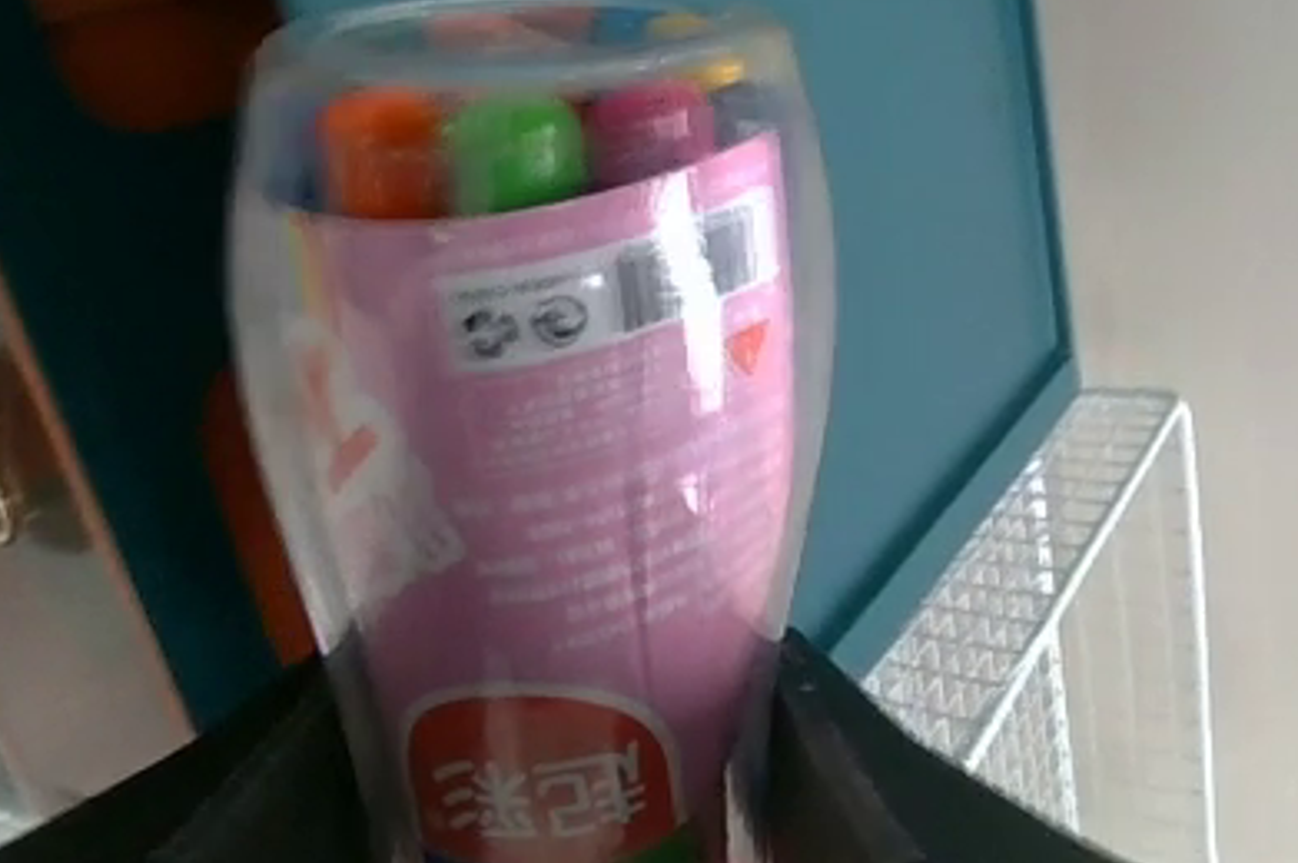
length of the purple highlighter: 10 mm
